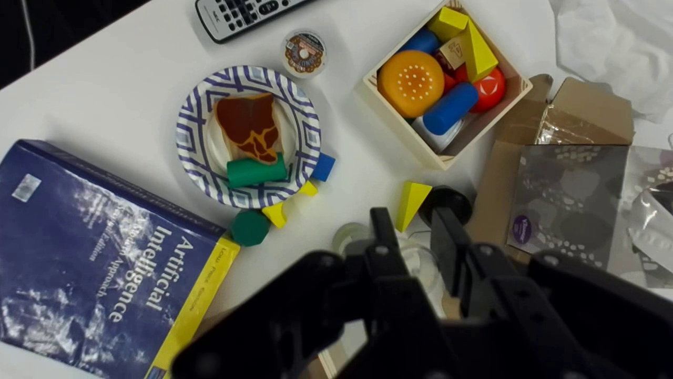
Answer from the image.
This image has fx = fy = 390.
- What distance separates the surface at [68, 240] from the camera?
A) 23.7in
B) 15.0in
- B)
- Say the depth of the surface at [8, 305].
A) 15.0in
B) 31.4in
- A)
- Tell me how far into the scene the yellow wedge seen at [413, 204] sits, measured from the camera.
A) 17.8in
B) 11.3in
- A)
